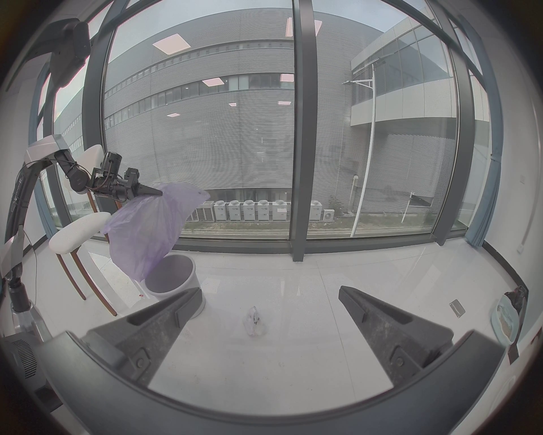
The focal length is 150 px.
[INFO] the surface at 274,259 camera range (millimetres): 884
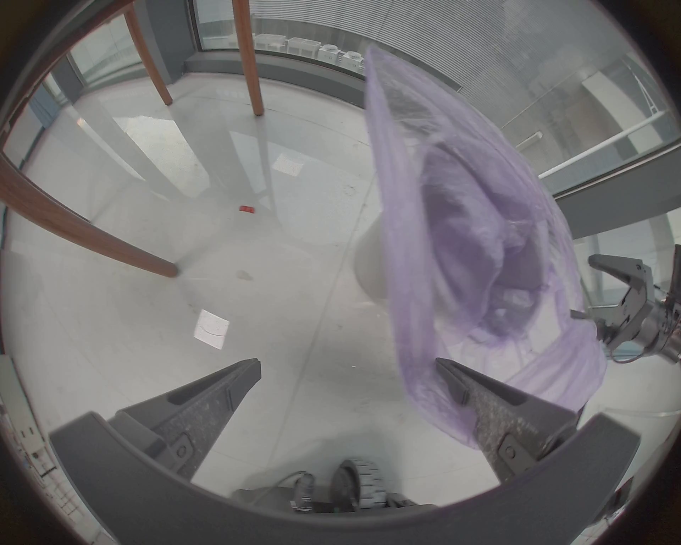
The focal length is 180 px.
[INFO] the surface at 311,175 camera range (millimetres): 352
